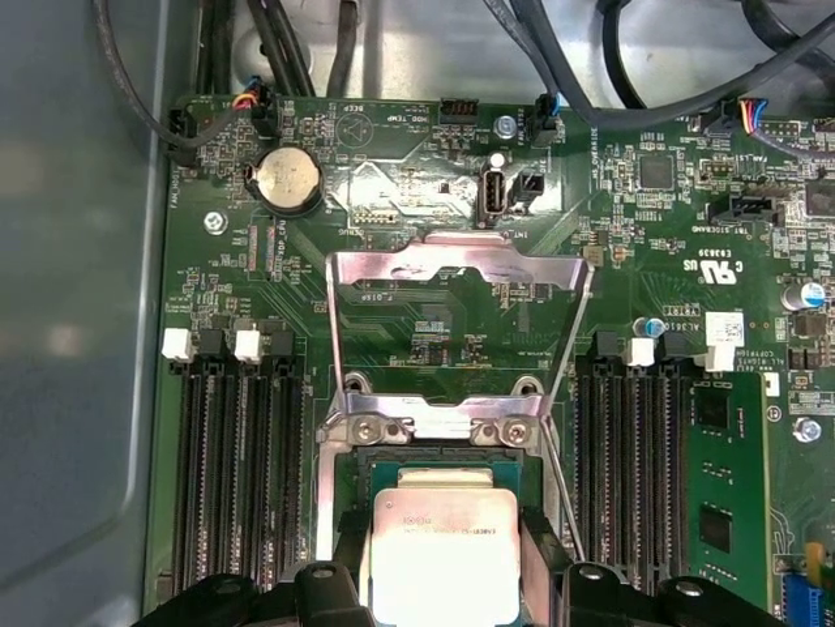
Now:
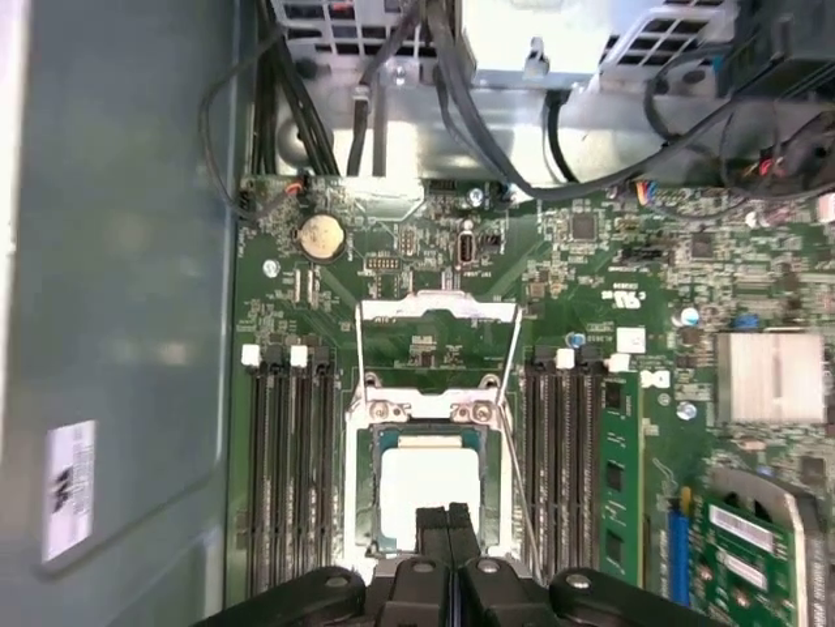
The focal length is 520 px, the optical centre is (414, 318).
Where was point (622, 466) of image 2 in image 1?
[729, 513]
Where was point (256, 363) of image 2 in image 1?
[184, 355]
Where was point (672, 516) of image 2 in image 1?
[792, 584]
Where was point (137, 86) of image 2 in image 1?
out of view
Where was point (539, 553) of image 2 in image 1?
out of view
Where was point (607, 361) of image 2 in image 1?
[700, 356]
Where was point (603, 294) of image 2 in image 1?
[685, 264]
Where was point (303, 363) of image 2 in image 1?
[254, 356]
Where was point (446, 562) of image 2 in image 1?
out of view
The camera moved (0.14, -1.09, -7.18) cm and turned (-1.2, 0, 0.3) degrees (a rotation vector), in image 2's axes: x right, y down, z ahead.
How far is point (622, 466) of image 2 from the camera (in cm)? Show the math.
Match in image 1: (729, 513)
Lens distortion: small
Without the rotation = (729, 513) rotated by (1.2, 0, -0.3) degrees = (728, 499)
Parallax in x = 728 − 622 = 106 px
Pixels from centre = 728 − 414 = 314 px
Depth = (focal length × move right − pixels from centre × move ahead) ÷ parallax = (520 × 0.14 − 314 × (-7.18)) ÷ 106 = (72.8 − (-2254.52)) ÷ 106 = 2327.32 ÷ 106 = 22.0 cm
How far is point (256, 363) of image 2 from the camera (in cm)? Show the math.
Match in image 1: (184, 355)
Lens distortion: small
Without the rotation = (184, 355) rotated by (1.2, 0, -0.3) degrees = (184, 345)
Parallax in x = 184 − 256 = -72 px
Pixels from centre = 184 − 414 = -230 px
Depth = (focal length × move right − pixels from centre × move ahead) ÷ parallax = (520 × 0.14 − (-230) × (-7.18)) ÷ (-72) = (72.8 − 1651.4) ÷ (-72) = -1578.6 ÷ (-72) = 21.9 cm
